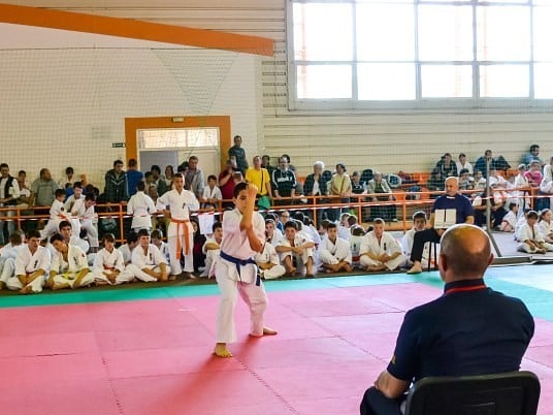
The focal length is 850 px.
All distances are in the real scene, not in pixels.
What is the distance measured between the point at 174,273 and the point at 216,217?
210cm

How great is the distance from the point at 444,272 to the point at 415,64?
662 inches

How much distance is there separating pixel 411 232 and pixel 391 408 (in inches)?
413

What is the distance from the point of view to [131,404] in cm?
616

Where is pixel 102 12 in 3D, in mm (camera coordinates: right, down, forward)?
(-3622, -4044, 17699)

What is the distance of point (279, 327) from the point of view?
8.93 m

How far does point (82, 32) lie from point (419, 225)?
8483mm

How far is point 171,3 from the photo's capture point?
59.4 ft

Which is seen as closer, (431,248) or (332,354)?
(332,354)

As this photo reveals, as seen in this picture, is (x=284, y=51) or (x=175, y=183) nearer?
(x=175, y=183)

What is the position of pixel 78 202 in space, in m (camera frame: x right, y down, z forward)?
(-3.50, -0.08, 14.87)

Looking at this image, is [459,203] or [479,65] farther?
[479,65]

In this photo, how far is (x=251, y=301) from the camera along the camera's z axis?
8228 mm

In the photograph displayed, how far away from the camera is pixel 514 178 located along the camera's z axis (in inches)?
775

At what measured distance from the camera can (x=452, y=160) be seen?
766 inches

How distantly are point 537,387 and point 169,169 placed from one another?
1333 centimetres

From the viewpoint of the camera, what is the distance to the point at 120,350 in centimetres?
803

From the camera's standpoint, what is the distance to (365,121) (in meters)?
19.5

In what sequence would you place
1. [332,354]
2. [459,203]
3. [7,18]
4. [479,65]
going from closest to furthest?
[332,354] → [459,203] → [7,18] → [479,65]

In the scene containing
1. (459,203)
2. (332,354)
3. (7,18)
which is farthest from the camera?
(7,18)

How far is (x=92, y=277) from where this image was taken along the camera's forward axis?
42.1 ft

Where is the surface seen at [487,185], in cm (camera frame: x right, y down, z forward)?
(341, -35, 1390)

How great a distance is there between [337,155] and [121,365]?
12.5m
